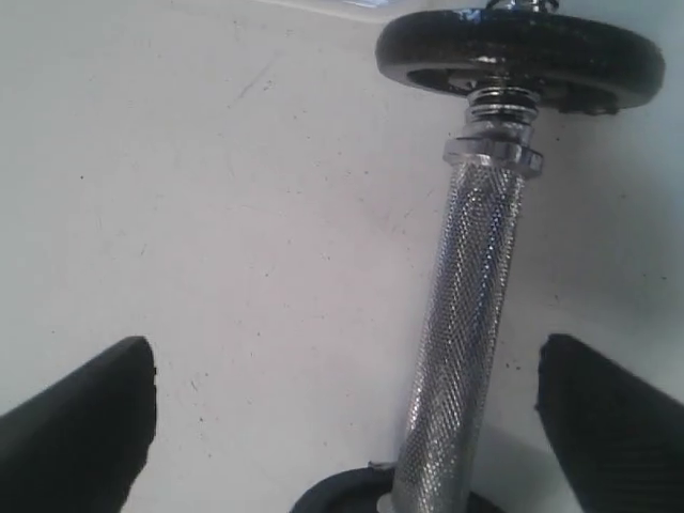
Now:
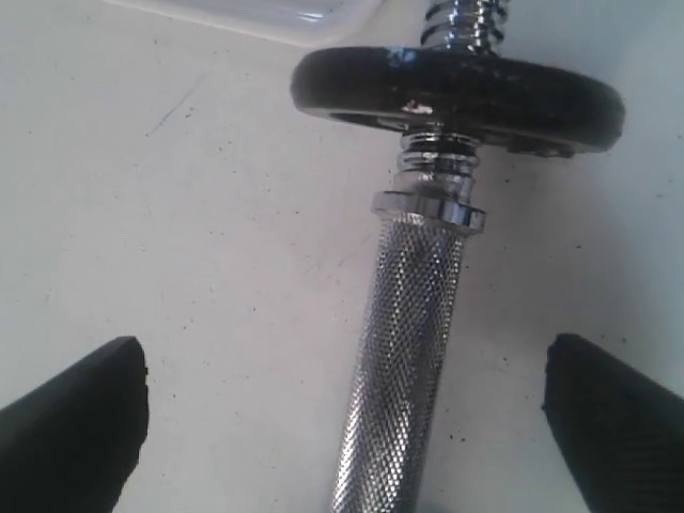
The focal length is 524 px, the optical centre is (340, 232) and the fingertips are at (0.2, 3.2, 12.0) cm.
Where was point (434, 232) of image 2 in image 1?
[500, 172]
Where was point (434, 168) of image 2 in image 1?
[499, 117]
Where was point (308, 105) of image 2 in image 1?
[393, 62]
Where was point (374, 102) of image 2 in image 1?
[457, 53]
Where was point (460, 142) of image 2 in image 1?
[521, 95]
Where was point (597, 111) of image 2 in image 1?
[643, 61]
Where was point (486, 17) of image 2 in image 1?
out of view
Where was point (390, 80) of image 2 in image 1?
[471, 34]
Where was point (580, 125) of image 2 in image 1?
[628, 73]
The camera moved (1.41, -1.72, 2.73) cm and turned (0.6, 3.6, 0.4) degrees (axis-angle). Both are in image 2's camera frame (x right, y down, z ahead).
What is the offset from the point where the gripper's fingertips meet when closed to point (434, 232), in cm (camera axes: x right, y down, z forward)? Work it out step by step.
In image 1: (500, 172)
Lens distortion: small
With the camera's turn undone = (500, 172) rotated by (-0.6, -3.6, -0.4) degrees = (464, 178)
Shift in y = 178 - 232 = -54 px
Pixels from centre = 178 - 232 = -54 px
Depth = (focal length × move down - pixels from centre × move ahead) / shift = (524 × (-1.72) - (-54) × 2.73) / (-54) = (-901.28 - (-147.42)) / (-54) = -753.86 / (-54) = 14.0 cm
Right of the camera = (x - centre x) × depth / focal length = (434 - 340) × 14.0 / 524 = 2.5 cm
Down from the camera = (y - centre y) × depth / focal length = (232 - 232) × 14.0 / 524 = 0.0 cm
Offset = (right, down, depth) - fingertips = (2.5, 0.0, 14.0) - (0.2, 3.2, 12.0) = (2.3, -3.2, 2.0) cm
If I closed now, would that point be between the fingertips? no
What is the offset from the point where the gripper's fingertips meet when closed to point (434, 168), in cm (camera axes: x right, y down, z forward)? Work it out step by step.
In image 1: (499, 117)
Lens distortion: small
With the camera's turn undone = (499, 117) rotated by (-0.6, -3.6, -0.4) degrees = (463, 124)
Shift in y = 124 - 168 = -44 px
Pixels from centre = 124 - 232 = -108 px
Depth = (focal length × move down - pixels from centre × move ahead) / shift = (524 × (-1.72) - (-108) × 2.73) / (-44) = (-901.28 - (-294.84)) / (-44) = -606.44 / (-44) = 13.8 cm
Right of the camera = (x - centre x) × depth / focal length = (434 - 340) × 13.8 / 524 = 2.5 cm
Down from the camera = (y - centre y) × depth / focal length = (168 - 232) × 13.8 / 524 = -1.7 cm
Offset = (right, down, depth) - fingertips = (2.5, -1.7, 13.8) - (0.2, 3.2, 12.0) = (2.3, -4.9, 1.8) cm
If I closed now, would that point be between the fingertips? no
